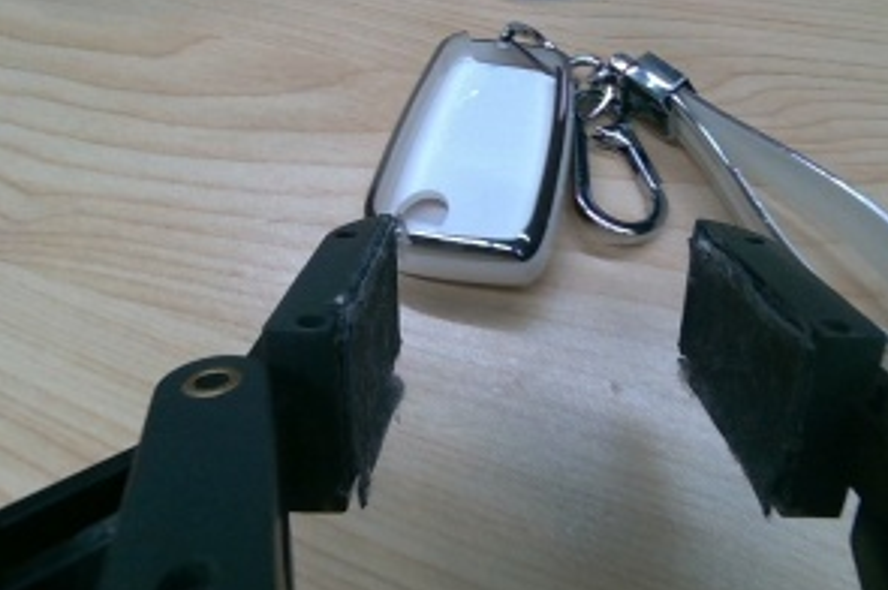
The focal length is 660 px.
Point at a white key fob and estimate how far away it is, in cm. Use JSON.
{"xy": [471, 173], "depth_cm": 14.5}
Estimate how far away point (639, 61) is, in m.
0.157
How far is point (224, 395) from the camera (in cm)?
6.3
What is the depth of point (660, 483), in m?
0.119
